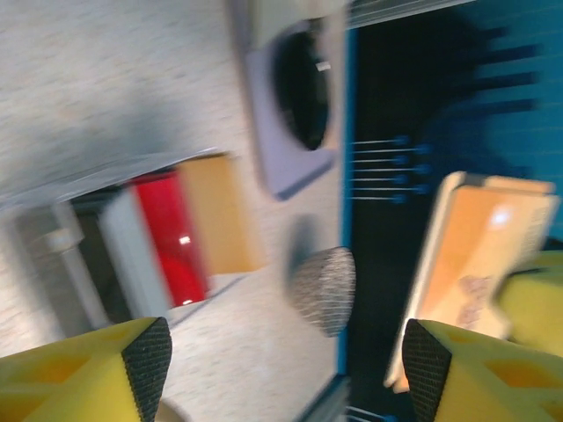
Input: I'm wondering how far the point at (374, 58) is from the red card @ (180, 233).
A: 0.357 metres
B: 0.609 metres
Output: B
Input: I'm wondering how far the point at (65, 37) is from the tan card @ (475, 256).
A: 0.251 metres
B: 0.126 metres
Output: A
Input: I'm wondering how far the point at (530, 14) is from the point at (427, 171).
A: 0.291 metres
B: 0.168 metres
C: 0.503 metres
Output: A
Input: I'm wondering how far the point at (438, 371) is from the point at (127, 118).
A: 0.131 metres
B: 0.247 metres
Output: B
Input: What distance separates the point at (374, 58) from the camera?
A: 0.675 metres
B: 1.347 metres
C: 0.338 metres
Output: A
